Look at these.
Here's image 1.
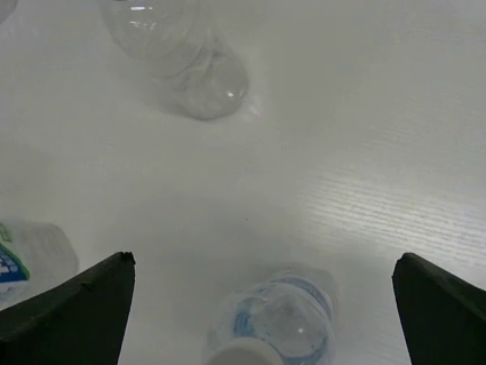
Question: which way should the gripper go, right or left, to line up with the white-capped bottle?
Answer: Left.

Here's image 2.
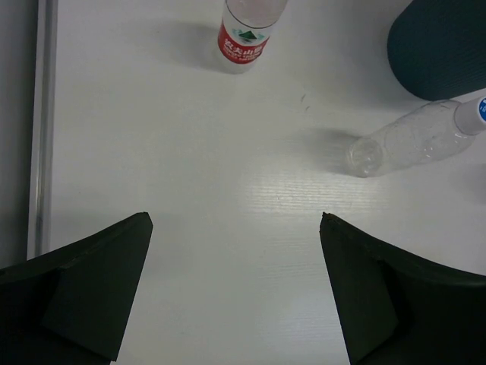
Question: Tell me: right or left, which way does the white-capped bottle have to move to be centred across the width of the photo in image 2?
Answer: Left.

